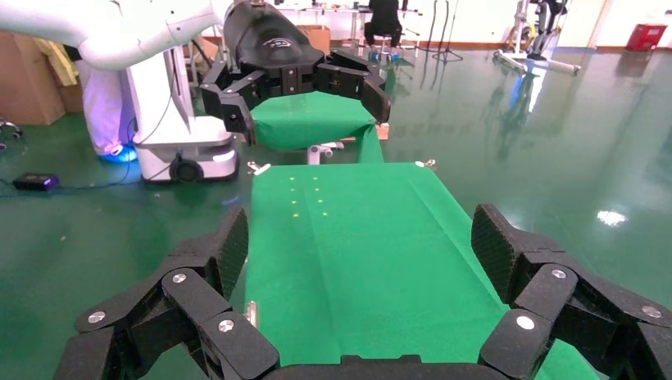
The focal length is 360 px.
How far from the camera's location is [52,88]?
2.778 metres

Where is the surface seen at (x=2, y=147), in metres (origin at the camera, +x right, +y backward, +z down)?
(-2.307, -2.468, -0.297)

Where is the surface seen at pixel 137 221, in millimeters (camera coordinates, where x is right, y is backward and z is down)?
(-991, -1777, 158)

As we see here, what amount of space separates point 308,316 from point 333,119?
39.53 inches

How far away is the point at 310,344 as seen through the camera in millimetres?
616

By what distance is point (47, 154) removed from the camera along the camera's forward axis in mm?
2388

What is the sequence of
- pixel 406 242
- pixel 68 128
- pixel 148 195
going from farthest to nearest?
pixel 68 128 > pixel 148 195 > pixel 406 242

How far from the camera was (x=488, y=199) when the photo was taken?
6.676 ft

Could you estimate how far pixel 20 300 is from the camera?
1366 millimetres

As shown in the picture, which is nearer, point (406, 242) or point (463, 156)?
point (406, 242)

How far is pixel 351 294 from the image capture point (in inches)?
28.10

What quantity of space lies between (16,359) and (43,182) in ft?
3.715

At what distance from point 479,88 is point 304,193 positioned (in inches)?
131.16

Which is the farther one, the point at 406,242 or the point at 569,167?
the point at 569,167

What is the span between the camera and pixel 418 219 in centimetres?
93.1

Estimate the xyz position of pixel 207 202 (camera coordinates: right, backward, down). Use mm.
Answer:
(-686, -1914, 69)

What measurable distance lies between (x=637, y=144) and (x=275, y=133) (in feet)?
8.932

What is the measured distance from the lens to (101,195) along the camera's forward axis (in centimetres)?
196.8

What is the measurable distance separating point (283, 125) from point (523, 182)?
155.0cm

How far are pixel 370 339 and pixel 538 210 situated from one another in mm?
1680

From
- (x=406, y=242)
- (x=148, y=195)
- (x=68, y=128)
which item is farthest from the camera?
(x=68, y=128)

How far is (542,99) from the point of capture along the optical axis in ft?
11.312
